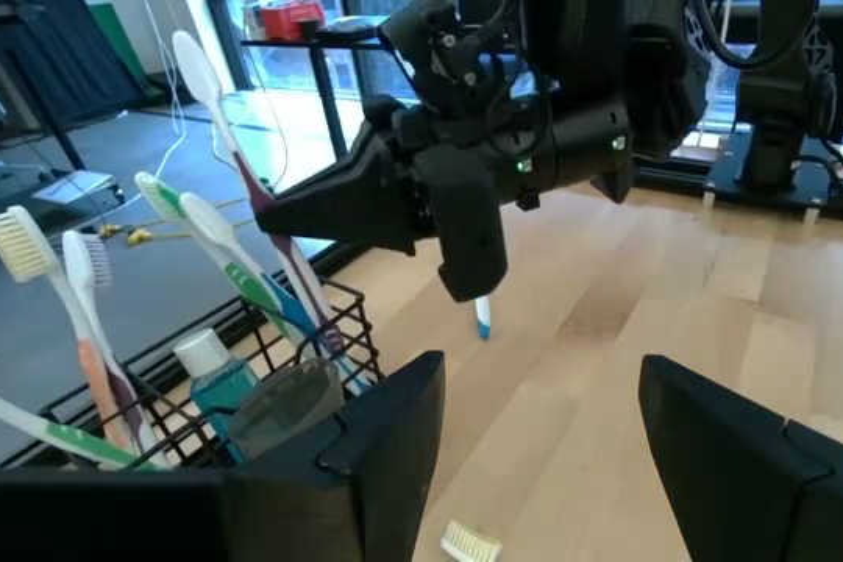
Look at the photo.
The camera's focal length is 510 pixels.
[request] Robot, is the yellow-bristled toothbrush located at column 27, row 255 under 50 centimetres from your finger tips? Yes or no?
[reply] yes
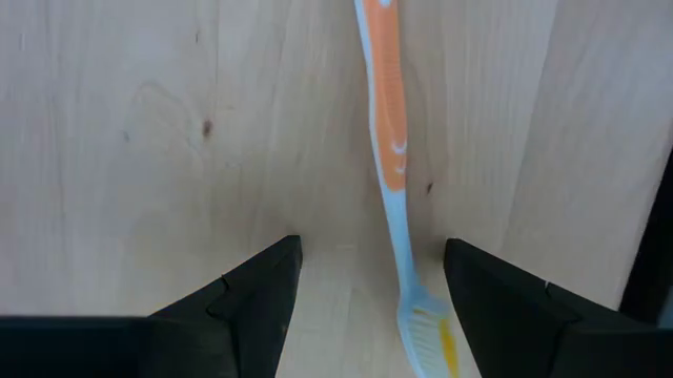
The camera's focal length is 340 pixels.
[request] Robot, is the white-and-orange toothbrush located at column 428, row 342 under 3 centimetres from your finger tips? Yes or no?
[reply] no
